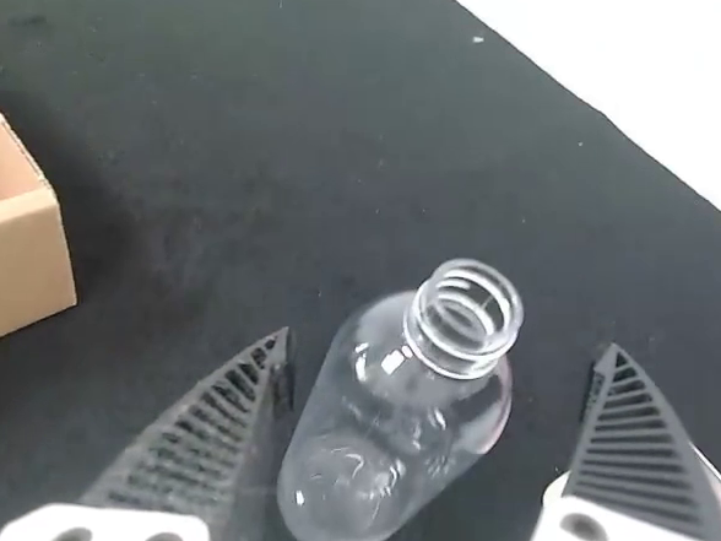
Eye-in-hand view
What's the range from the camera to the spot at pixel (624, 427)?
3.8 inches.
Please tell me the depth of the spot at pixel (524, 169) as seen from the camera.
12.7 inches.
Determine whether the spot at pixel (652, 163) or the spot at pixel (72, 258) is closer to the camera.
The spot at pixel (72, 258).
